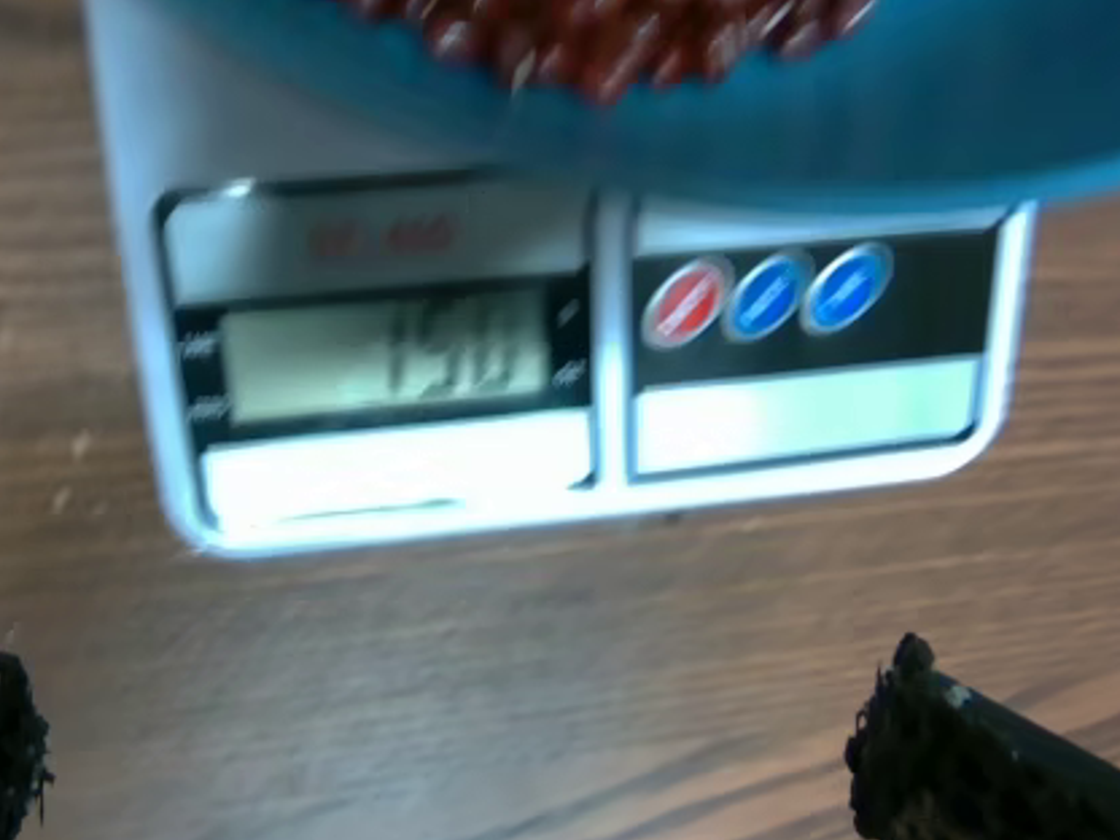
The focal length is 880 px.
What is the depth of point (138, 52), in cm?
12.7
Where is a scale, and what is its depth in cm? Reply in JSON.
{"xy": [461, 345], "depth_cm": 14.5}
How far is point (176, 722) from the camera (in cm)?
16.8
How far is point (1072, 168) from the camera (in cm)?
6.5
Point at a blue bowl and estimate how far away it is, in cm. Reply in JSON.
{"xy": [1097, 47], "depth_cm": 8.6}
